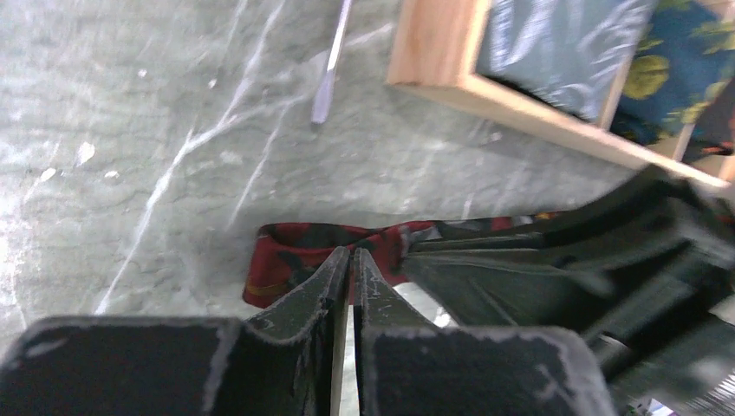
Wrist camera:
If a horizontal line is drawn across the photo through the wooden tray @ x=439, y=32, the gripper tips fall below it.
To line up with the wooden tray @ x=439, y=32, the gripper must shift right.
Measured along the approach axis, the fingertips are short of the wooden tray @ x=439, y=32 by 6.9cm.
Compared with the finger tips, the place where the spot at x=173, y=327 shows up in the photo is lower.
